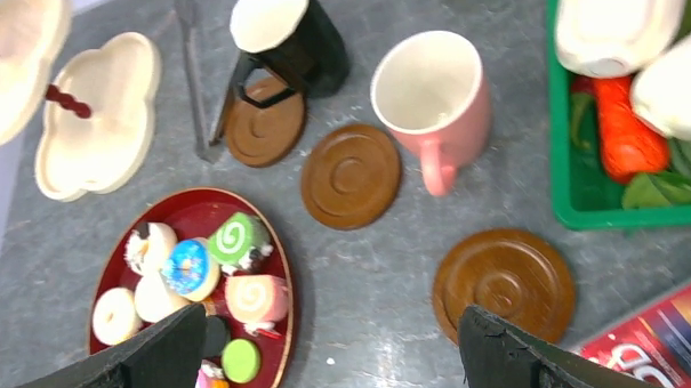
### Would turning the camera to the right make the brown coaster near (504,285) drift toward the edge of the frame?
No

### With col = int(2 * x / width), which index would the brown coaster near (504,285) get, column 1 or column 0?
Column 1

